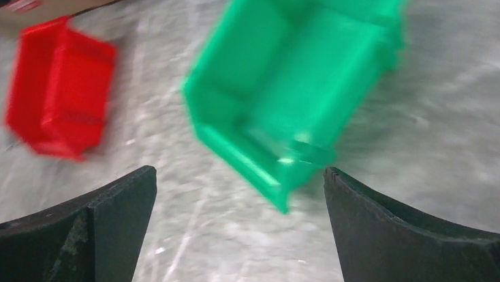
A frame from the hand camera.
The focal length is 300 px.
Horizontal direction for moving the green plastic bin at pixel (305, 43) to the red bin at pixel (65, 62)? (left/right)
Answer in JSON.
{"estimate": "left"}

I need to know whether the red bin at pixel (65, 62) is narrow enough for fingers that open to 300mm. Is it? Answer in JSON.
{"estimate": true}

